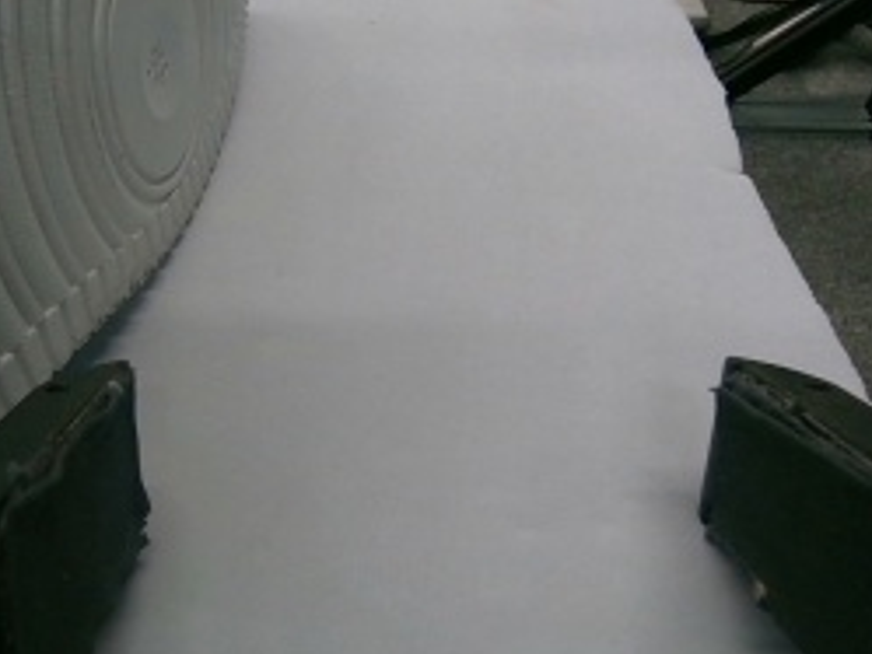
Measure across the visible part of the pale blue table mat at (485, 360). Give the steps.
Actual size ≈ 10.6 cm
Edges: (134, 360), (849, 360)
Size in the image = 849 - 134 = 715 px
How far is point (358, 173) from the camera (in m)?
0.15
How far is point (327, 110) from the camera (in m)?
0.17
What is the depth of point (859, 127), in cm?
114.7
